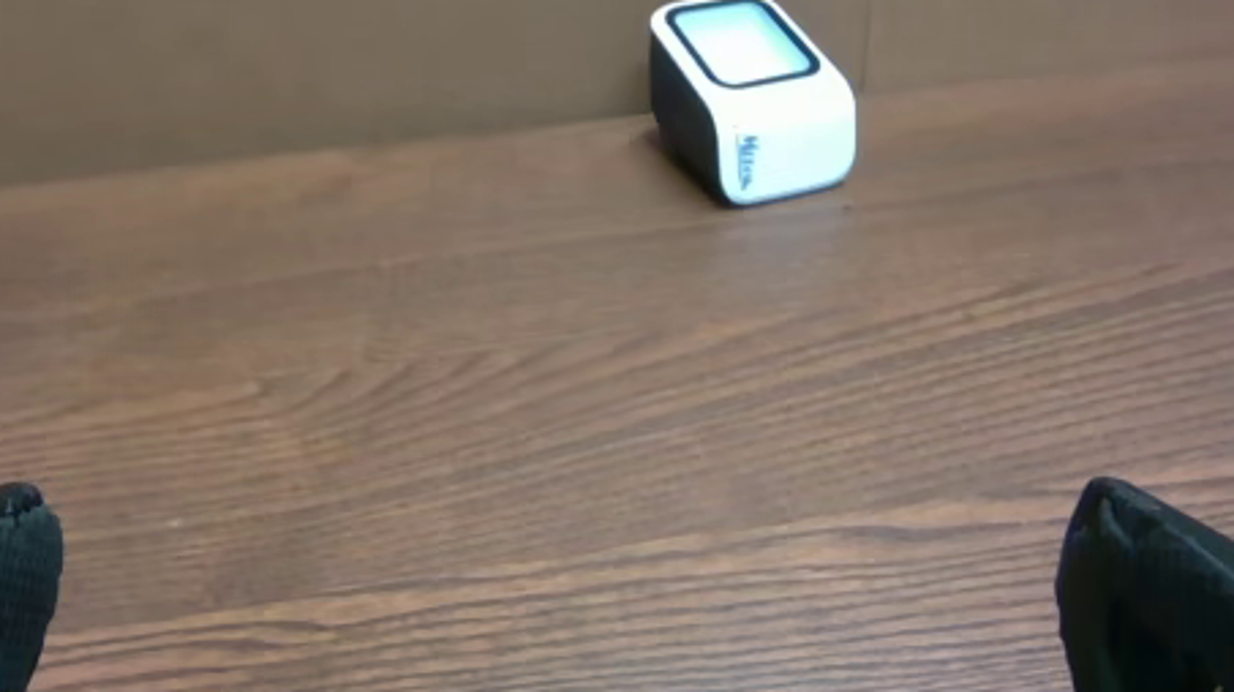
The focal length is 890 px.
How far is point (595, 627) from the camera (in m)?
0.278
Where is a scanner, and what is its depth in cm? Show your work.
Position in the image: (750, 96)
Endpoints: (655, 115), (842, 78)
Apparent size = √((842 − 655)² + (115 − 78)²) = 191 px
True size ≈ 11.2 cm
Depth = focal length × true size ÷ apparent size = 890 × 11.2 ÷ 191 = 52.2 cm
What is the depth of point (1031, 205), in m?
0.488
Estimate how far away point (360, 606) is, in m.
0.291
